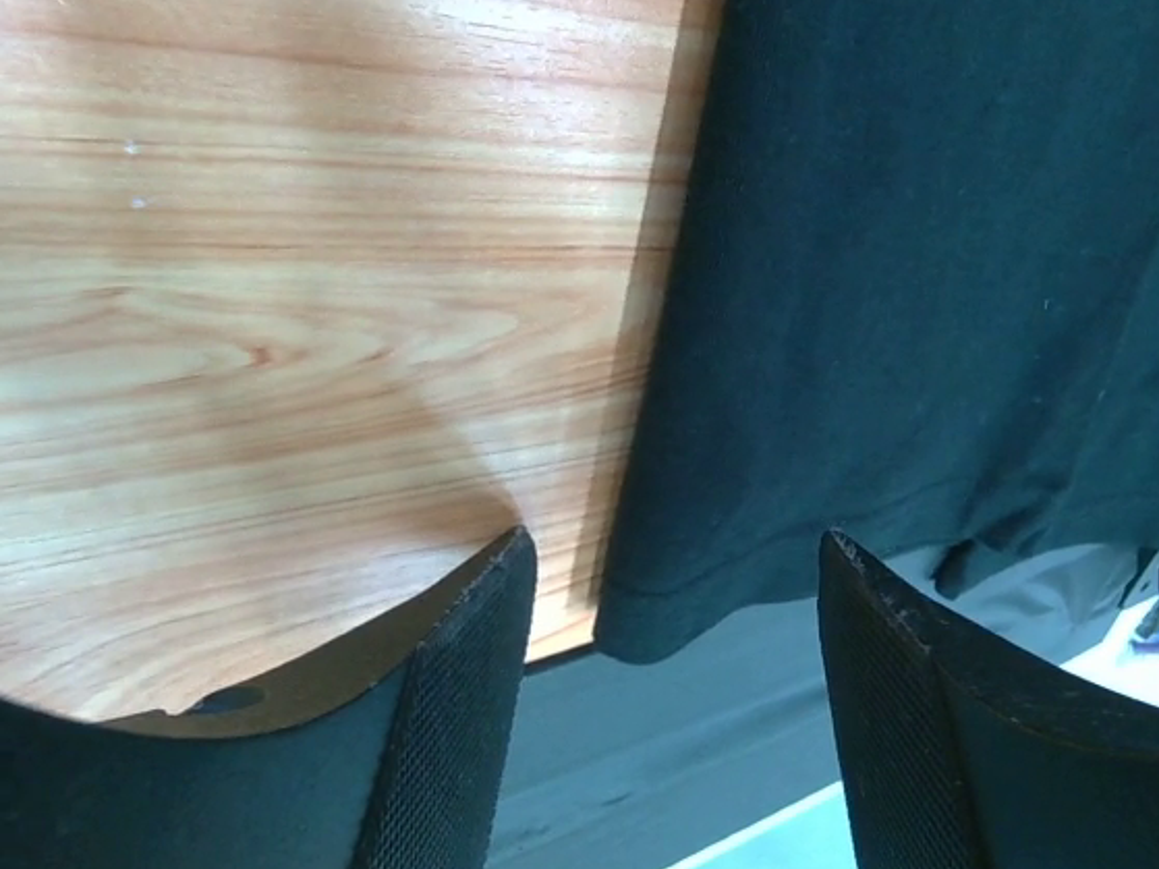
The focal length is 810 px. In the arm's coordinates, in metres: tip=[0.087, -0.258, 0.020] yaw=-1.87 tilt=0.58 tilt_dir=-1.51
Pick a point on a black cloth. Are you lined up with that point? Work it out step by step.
Black cloth: pixel (998, 289)
Going straight down, the gripper lands at: (656, 535)
Error right in the image ~ 0.086 m
Error up in the image ~ 0.027 m
Image right, in the arm's axes = (cos(yaw), sin(yaw)) = (cos(-1.87), sin(-1.87)) = (-0.295, -0.956)
Image up, in the arm's axes = (-sin(yaw), cos(yaw)) = (0.956, -0.295)
Move = error right * image right + error up * image up = 0.086 * (-0.295, -0.956) + 0.027 * (0.956, -0.295) = (0.000, -0.090) m
New position = tip + move = (0.087, -0.258) + (0.000, -0.090) = (0.087, -0.348) m
Length of the move = sqrt(0.000**2 + (-0.090)**2) = 0.090 m
Lined up (within 0.02 m)? 0.090 >= 0.02, so no
